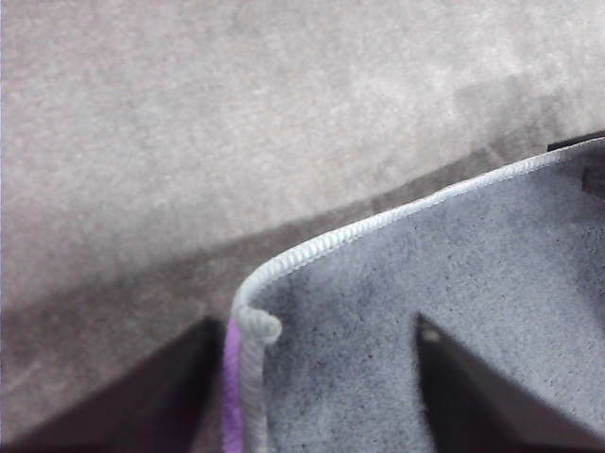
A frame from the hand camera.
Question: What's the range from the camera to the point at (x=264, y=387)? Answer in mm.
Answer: 136 millimeters

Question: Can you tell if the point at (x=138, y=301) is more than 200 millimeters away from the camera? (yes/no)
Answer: no

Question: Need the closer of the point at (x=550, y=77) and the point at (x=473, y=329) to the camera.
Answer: the point at (x=473, y=329)

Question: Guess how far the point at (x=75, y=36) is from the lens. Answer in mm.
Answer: 126 millimeters

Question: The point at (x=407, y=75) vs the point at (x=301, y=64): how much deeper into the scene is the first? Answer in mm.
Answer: 27 millimeters

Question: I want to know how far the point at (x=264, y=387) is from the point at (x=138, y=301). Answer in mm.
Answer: 47 millimeters

